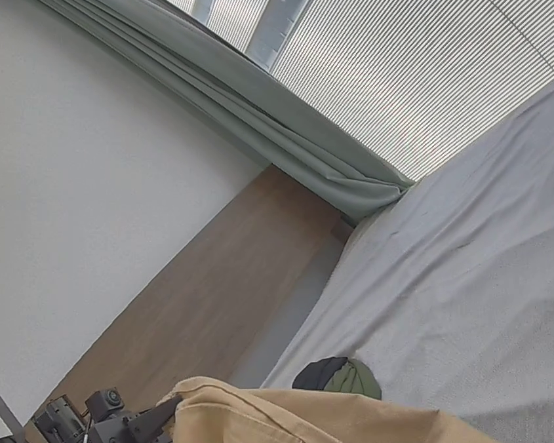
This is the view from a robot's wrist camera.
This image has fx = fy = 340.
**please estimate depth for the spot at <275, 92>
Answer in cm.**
The camera is 130.7 cm from the spot at <275, 92>.

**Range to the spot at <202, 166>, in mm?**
I'd estimate 1455 mm.

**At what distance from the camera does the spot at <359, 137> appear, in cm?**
Depth: 135.5 cm.

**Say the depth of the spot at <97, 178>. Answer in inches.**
48.1 in, roughly.

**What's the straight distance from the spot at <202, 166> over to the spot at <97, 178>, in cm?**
Approximately 43.4 cm.

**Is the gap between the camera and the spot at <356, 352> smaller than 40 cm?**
No.

